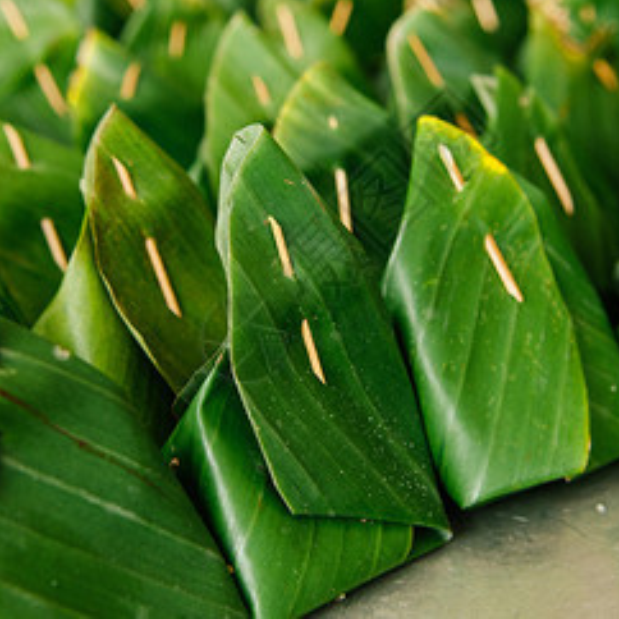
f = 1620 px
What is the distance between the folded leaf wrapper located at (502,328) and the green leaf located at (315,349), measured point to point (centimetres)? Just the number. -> 4.9
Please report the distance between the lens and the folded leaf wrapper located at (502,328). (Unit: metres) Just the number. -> 0.403
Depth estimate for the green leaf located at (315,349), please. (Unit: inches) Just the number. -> 15.3
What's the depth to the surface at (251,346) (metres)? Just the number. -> 0.370
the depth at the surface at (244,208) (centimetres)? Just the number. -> 37.3
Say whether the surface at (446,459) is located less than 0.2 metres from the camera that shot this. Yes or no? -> No.
